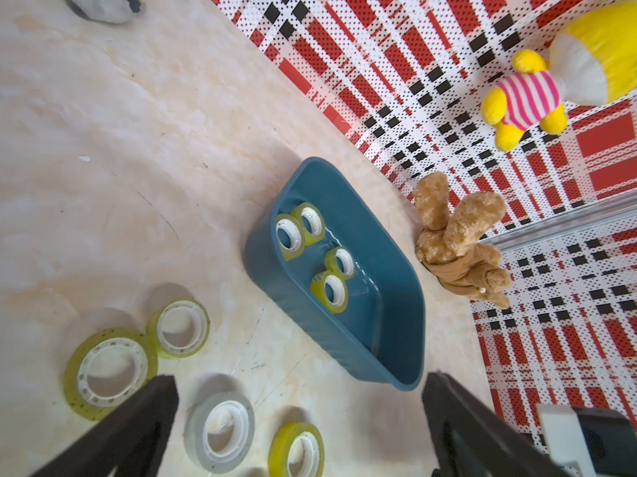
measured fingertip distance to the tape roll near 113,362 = 15 cm
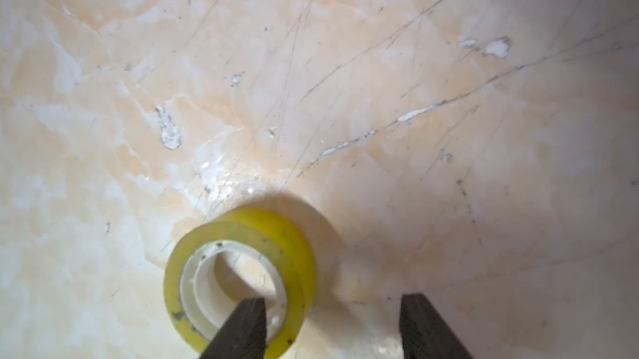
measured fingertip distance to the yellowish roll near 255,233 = 3 cm
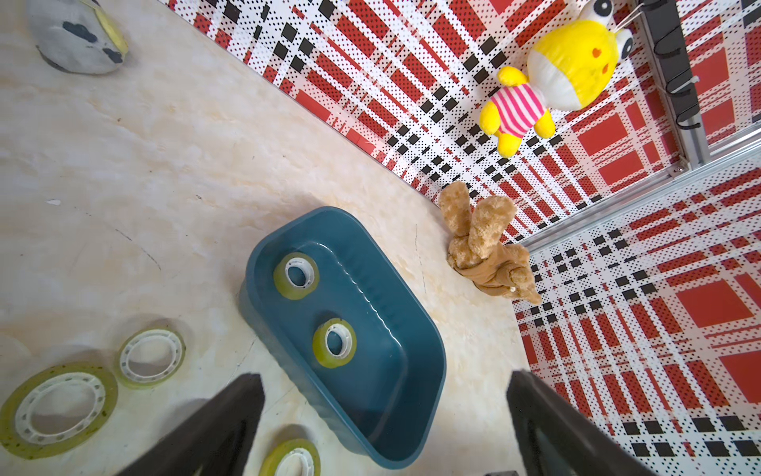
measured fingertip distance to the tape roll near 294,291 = 23 cm
